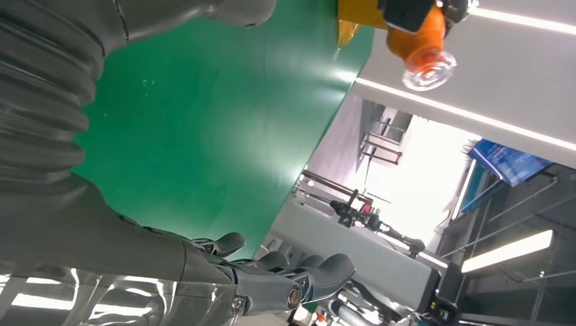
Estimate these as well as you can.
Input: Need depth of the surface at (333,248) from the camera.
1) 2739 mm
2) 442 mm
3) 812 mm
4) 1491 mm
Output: 4
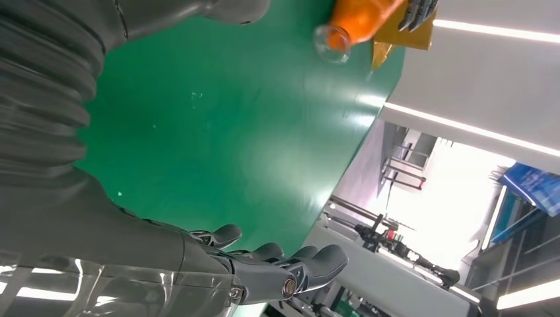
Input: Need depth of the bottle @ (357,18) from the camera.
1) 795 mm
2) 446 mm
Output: 2
